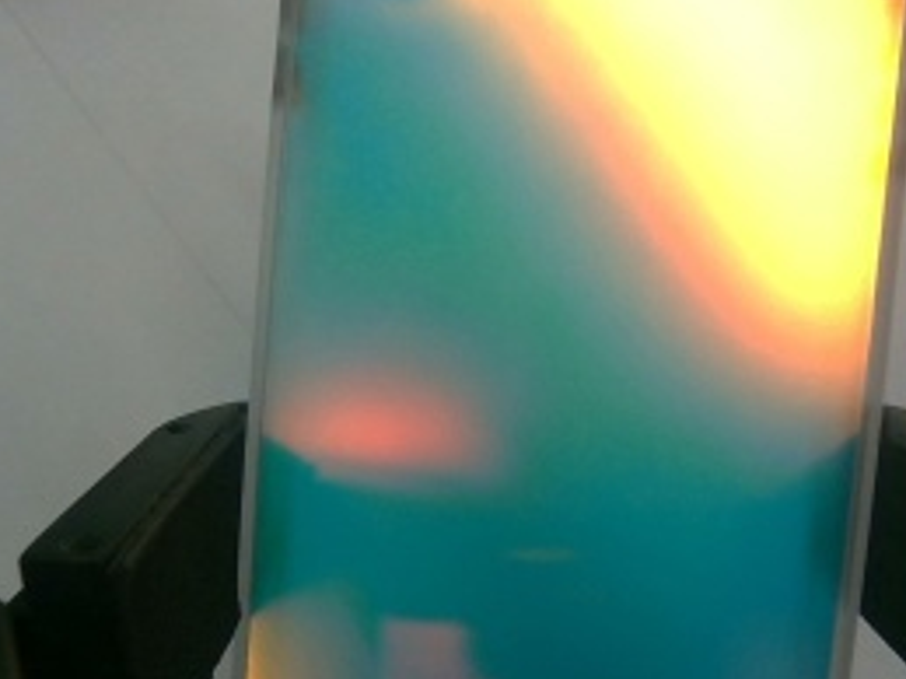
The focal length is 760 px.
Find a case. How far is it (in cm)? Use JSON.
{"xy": [575, 425], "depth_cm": 7.9}
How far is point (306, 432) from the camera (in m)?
0.08
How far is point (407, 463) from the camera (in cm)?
8.0
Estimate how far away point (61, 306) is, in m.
0.21
